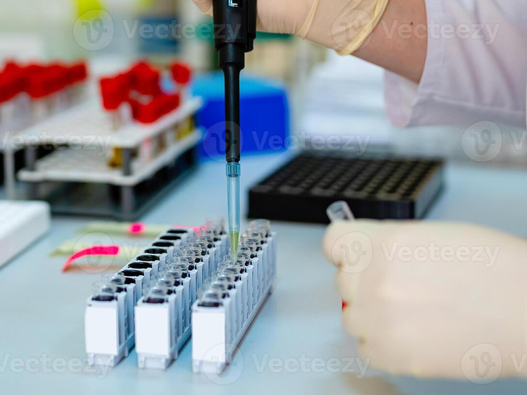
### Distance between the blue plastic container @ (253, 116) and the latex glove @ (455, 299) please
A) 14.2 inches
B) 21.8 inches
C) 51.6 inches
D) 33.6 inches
B

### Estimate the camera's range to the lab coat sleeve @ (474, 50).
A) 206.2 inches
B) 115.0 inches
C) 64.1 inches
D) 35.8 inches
D

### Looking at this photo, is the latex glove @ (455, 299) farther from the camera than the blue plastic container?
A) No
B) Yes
A

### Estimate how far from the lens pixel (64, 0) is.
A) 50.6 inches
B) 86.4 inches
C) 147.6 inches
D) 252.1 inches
A

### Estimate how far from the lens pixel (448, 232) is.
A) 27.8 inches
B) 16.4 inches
A

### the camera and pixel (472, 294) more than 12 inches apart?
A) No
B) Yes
B

